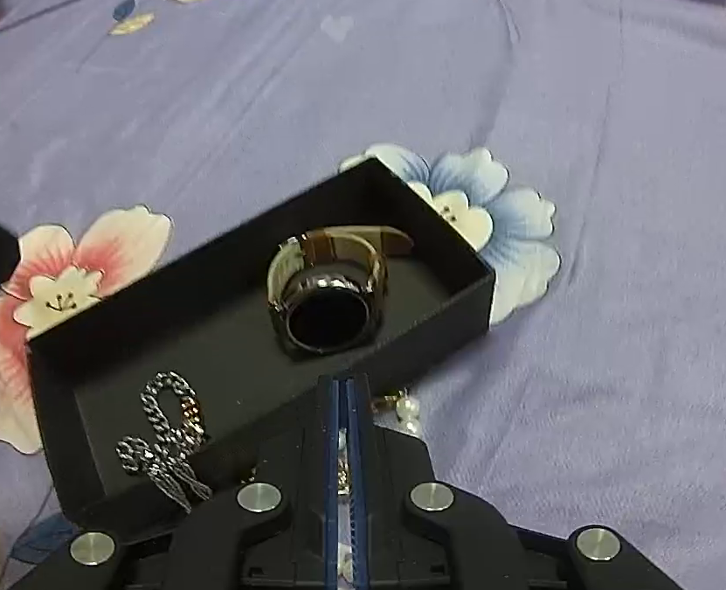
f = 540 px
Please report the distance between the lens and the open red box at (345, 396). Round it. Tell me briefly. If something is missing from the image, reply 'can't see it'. can't see it
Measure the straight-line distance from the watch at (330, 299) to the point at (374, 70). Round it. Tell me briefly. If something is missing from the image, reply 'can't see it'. About 22 cm, straight-line.
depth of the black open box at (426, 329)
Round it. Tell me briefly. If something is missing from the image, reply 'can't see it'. 21 cm from the camera.
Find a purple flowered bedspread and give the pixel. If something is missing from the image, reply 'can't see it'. (645, 124)
